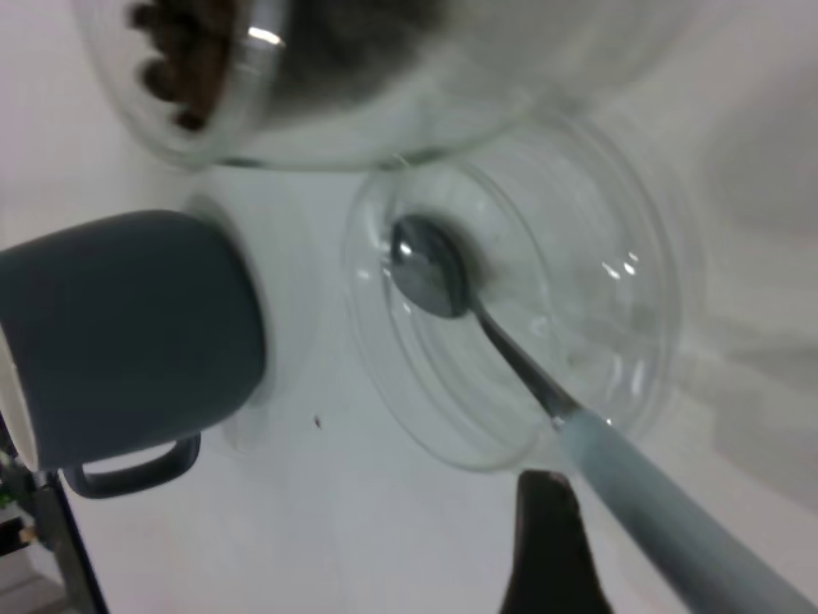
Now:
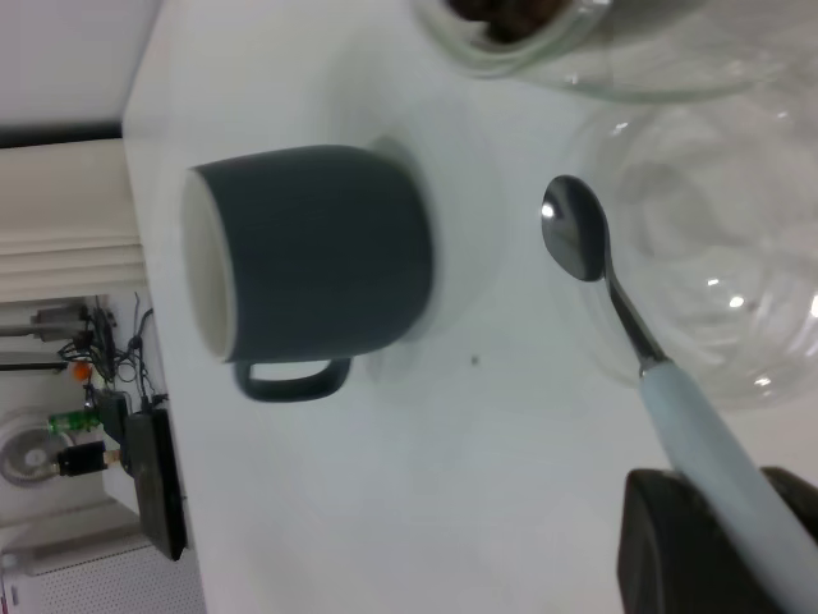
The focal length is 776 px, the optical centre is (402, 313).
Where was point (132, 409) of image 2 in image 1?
[40, 482]
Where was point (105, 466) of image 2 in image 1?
[25, 543]
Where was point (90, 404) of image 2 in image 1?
[1, 481]
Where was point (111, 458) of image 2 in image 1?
[30, 535]
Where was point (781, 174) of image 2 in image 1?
[554, 214]
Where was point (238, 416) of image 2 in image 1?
hidden
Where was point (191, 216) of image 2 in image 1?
out of view
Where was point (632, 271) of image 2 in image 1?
[440, 323]
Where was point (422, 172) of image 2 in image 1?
[236, 227]
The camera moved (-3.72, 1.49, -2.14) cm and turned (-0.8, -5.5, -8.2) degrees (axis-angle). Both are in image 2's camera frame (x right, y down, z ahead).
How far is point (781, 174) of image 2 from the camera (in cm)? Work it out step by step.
In image 1: (554, 214)
Lens distortion: small
Corrected for the turn = (554, 214) rotated by (0.8, 5.5, 8.2) degrees = (647, 229)
Parallax in x = 647 − 781 = -134 px
Pixels from centre = 647 − 402 = 245 px
Depth = (focal length × move right − pixels from centre × move ahead) ÷ parallax = (776 × (-3.72) − 245 × (-2.14)) ÷ (-134) = (-2886.72 − (-524.3)) ÷ (-134) = -2362.42 ÷ (-134) = 17.6 cm
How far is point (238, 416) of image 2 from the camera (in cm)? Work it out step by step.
In image 1: hidden, so can't triangulate
Depth ≈ 63.2 cm
